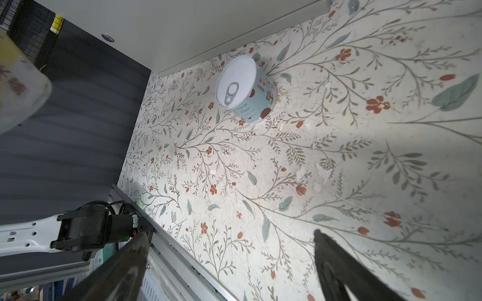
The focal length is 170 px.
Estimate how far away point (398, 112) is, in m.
0.16
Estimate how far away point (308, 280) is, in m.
0.18
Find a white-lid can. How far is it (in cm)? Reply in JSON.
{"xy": [246, 94], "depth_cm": 22.0}
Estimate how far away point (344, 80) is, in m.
0.20
